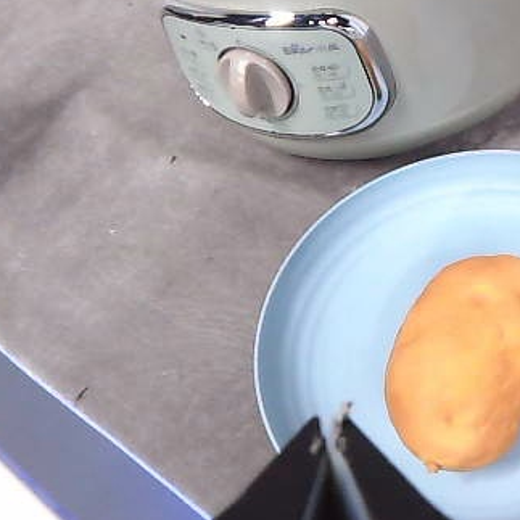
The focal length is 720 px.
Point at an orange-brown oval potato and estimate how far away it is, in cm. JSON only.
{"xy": [466, 369], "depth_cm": 27.7}
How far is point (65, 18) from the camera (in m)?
0.57
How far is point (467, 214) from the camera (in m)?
0.37
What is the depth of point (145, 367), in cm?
38.8
